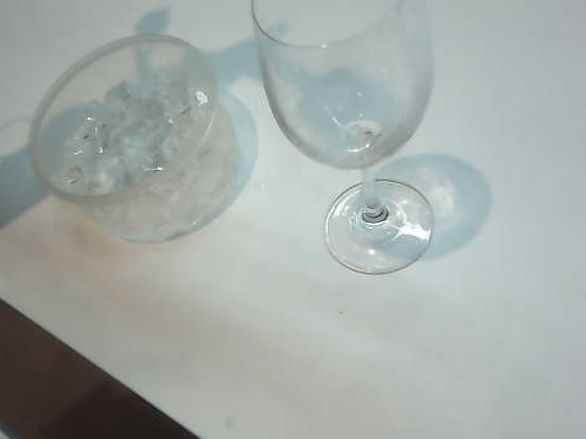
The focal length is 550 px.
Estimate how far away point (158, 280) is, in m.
0.427
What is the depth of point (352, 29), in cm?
24.9
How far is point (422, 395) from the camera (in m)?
0.331
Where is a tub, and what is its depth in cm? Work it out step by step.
Location: (138, 137)
Edges: (97, 49), (167, 239)
Span in the image = √((167 - 97)² + (239 - 49)²) = 202 px
Actual span ≈ 16.2 cm
Depth = focal length · actual span / span in the image = 550 · 16.2 / 202 = 44.1 cm
